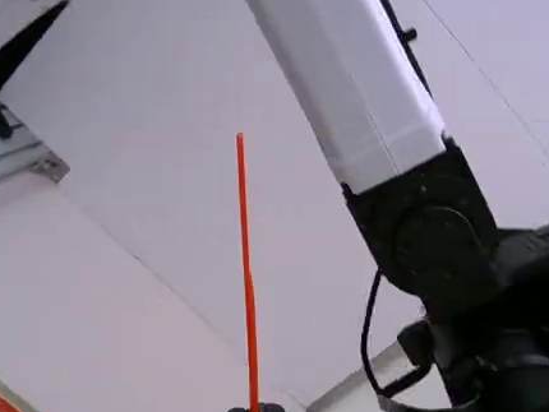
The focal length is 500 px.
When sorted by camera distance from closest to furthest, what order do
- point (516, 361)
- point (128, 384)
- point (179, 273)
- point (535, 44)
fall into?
point (516, 361), point (128, 384), point (535, 44), point (179, 273)

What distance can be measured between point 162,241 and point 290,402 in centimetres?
38.4

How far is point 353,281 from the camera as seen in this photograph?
2.829ft

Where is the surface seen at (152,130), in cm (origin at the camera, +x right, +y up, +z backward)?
(-19.3, 11.7, -79.6)

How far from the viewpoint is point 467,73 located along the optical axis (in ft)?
2.508

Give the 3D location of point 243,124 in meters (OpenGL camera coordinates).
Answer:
(-0.049, 0.125, -0.791)

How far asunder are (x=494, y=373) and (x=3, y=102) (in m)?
0.816

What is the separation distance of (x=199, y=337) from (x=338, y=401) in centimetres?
30.0

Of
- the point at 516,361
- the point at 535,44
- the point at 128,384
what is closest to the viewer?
the point at 516,361

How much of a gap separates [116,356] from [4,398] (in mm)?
181

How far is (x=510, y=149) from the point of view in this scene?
0.794 m

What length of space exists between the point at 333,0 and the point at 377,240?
0.112m

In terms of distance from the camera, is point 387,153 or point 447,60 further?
point 447,60

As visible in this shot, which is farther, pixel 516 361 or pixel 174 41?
pixel 174 41

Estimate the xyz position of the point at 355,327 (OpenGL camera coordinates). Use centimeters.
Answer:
(14.5, -21.8, -88.8)

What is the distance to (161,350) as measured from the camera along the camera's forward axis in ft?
2.356

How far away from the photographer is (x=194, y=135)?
797 millimetres

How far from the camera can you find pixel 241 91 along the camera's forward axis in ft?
2.549

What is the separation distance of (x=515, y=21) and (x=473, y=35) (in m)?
0.059

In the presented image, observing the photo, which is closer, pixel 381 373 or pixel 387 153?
pixel 387 153

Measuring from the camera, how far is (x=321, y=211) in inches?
32.56

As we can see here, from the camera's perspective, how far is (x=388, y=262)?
0.808ft

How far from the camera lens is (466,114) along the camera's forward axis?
30.74 inches
